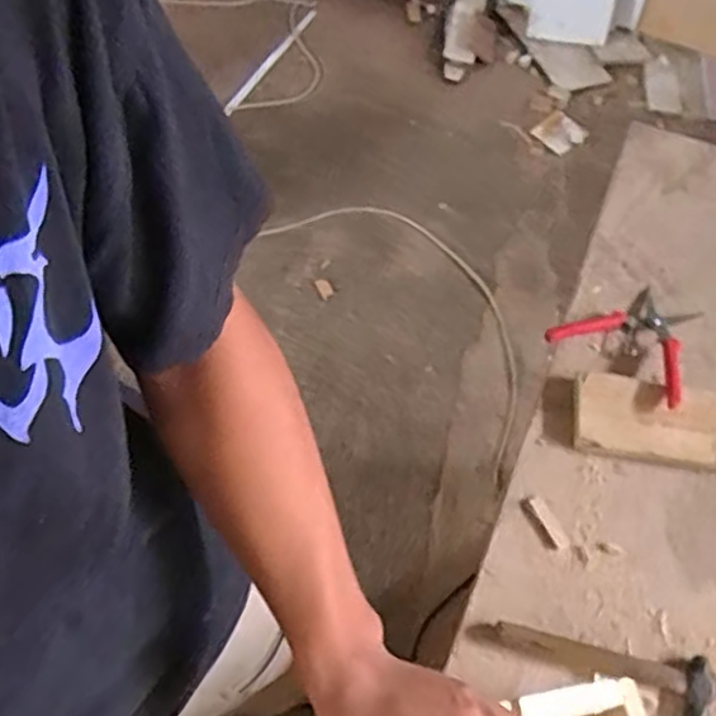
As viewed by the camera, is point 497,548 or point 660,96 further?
point 660,96

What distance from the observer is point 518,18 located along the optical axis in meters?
2.324

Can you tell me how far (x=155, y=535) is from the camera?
48.2 centimetres

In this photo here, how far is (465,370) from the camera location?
65.89 inches

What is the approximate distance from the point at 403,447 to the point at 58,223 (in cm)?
135.4

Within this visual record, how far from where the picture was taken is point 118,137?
28.0 cm

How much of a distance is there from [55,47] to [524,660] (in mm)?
589

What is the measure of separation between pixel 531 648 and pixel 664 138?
712 mm

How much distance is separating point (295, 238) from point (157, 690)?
150.8 centimetres

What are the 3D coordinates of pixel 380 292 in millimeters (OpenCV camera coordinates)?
(56, -160, 1774)

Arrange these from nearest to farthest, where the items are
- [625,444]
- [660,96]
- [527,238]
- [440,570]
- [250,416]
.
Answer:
[250,416] → [625,444] → [440,570] → [527,238] → [660,96]

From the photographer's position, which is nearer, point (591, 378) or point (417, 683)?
point (417, 683)

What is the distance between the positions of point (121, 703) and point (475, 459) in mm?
1155

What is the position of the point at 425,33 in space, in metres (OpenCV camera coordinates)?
(0.227, -1.099, 2.429)

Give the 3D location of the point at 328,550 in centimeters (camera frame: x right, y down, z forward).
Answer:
(-1.7, 11.5, 44.9)

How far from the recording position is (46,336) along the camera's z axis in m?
0.274

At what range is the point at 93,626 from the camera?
1.419 feet

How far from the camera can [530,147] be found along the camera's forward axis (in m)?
2.095

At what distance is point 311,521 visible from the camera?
0.444 metres

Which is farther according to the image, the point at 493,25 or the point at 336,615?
the point at 493,25

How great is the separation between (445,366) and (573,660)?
42.17 inches

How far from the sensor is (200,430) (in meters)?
0.428

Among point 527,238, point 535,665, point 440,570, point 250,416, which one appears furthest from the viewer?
point 527,238
